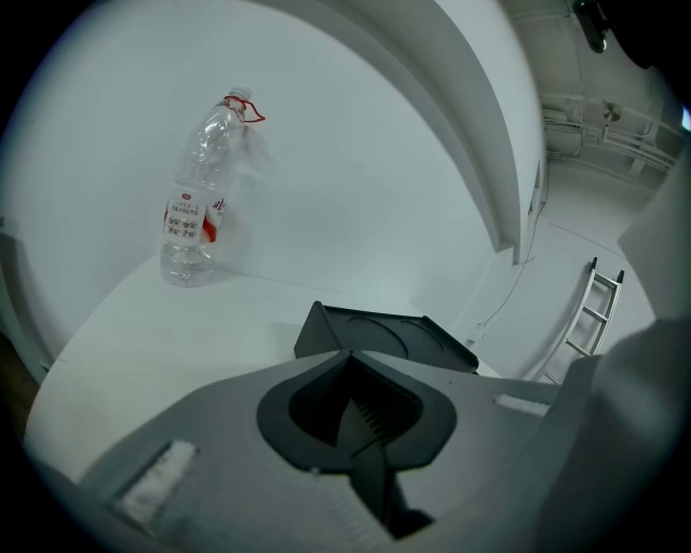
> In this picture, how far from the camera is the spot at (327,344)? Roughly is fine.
15 cm.
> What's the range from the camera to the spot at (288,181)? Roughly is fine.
27 cm.
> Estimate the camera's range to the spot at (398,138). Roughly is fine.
32 cm.
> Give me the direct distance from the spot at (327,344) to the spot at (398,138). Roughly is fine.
46 cm.
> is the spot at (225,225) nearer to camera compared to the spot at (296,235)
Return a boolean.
True
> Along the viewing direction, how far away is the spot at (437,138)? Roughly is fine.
37 cm.
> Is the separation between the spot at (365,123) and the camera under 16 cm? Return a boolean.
False
